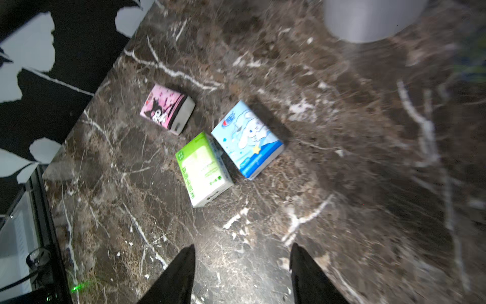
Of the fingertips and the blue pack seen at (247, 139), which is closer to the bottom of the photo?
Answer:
The fingertips.
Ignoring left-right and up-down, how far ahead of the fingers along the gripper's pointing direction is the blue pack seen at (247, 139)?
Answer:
4.5in.
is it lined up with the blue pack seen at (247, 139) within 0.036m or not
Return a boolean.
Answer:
True
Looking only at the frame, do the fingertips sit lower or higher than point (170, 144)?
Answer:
Lower.
